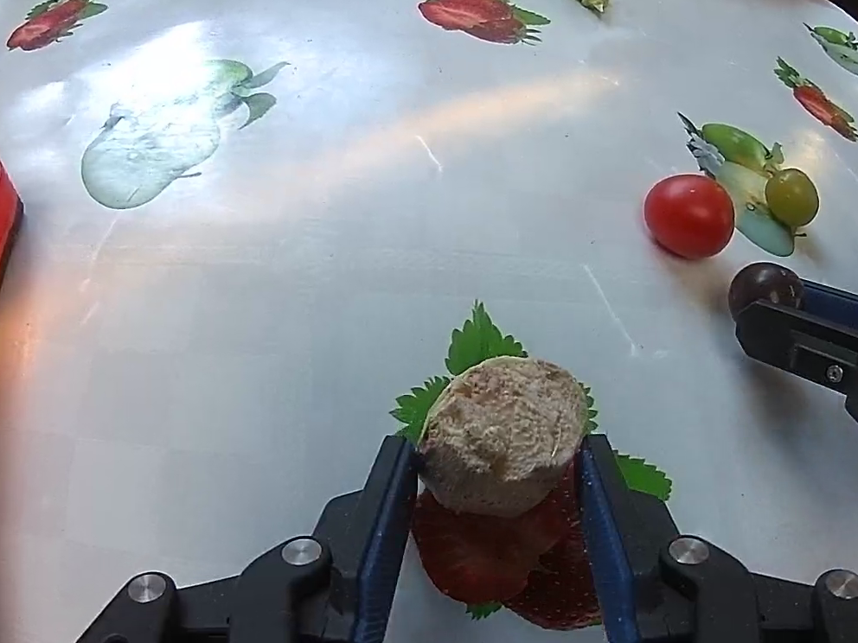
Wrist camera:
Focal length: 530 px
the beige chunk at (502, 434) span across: 0.035 m
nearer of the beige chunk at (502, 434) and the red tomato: the beige chunk
